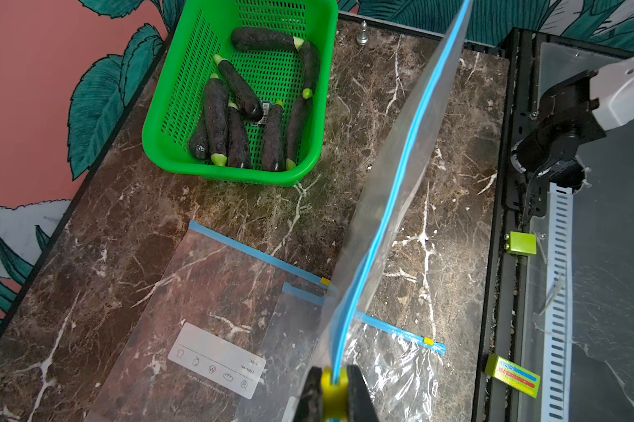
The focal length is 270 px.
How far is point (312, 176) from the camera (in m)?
0.482
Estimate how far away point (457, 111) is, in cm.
51.8
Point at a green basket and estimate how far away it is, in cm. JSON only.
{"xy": [210, 18], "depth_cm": 50.5}
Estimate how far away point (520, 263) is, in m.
0.440
